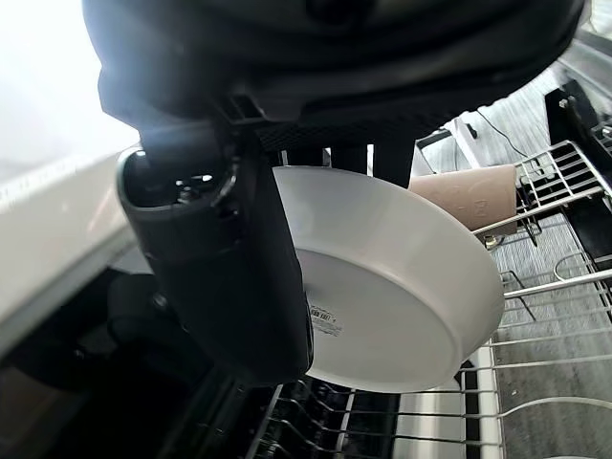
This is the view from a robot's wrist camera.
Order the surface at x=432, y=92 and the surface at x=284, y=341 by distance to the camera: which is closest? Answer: the surface at x=432, y=92
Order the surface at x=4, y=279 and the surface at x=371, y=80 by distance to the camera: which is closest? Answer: the surface at x=371, y=80
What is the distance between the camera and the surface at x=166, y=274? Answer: 60 mm
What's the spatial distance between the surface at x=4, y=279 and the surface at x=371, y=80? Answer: 167 mm
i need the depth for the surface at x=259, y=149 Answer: 62 mm
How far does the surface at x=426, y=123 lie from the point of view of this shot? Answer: 69 mm
